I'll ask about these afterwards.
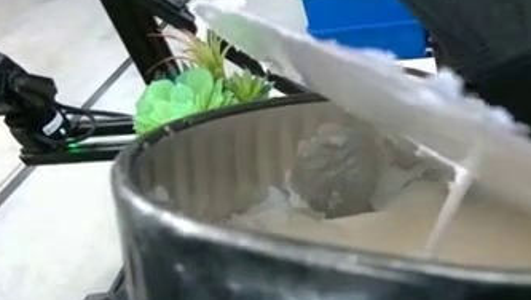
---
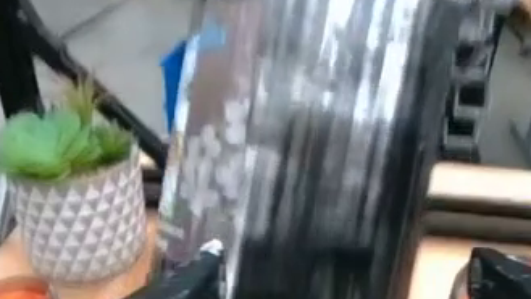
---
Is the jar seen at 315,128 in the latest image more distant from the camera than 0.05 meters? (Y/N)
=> Y
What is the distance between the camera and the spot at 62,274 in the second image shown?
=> 0.54 meters
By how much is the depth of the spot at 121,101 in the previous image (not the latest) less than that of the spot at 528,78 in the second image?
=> 0.58 meters
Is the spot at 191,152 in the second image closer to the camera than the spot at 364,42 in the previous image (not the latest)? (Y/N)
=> Y
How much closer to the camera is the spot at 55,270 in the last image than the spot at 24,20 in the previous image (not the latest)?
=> 3.48 meters
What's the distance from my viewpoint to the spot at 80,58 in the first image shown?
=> 3.27 meters
